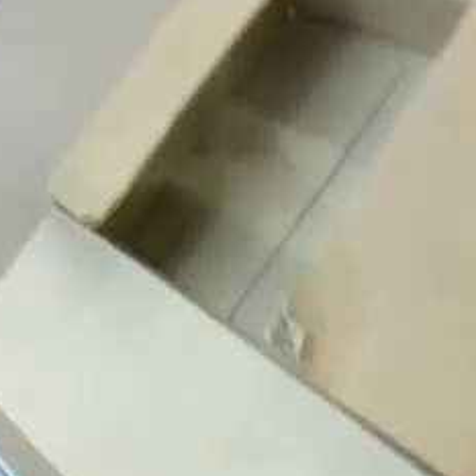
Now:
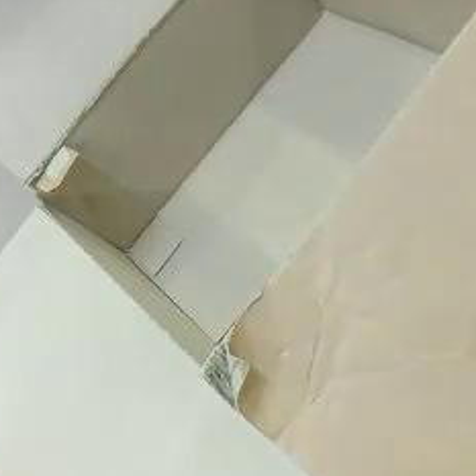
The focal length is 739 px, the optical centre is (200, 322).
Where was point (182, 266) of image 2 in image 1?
[182, 258]
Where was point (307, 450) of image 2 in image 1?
[358, 392]
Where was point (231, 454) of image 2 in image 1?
[279, 410]
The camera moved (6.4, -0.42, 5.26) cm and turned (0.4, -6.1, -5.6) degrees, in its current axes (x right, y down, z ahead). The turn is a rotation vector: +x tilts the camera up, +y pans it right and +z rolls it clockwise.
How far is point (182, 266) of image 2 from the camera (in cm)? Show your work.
Same point in image 1: (182, 258)
Lens distortion: small
Corrected for the turn = (182, 258) rotated by (-0.4, 6.1, 5.6) degrees = (267, 265)
Shift in x = 267 - 182 = 85 px
Pixels from centre = 267 - 200 = 67 px
Depth = (focal length · move right - pixels from centre · move ahead) / shift = (739 · 6.4 - 67 · 5.26) / 85 = (4729.6 - 352.42) / 85 = 4377.18 / 85 = 51.5 cm
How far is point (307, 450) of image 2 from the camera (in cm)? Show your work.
Same point in image 1: (358, 392)
Lens distortion: small
Corrected for the turn = (358, 392) rotated by (-0.4, 6.1, 5.6) degrees = (434, 419)
Shift in x = 434 - 307 = 127 px
Pixels from centre = 434 - 200 = 234 px
Depth = (focal length · move right - pixels from centre · move ahead) / shift = (739 · 6.4 - 234 · 5.26) / 127 = (4729.6 - 1230.84) / 127 = 3498.76 / 127 = 27.5 cm
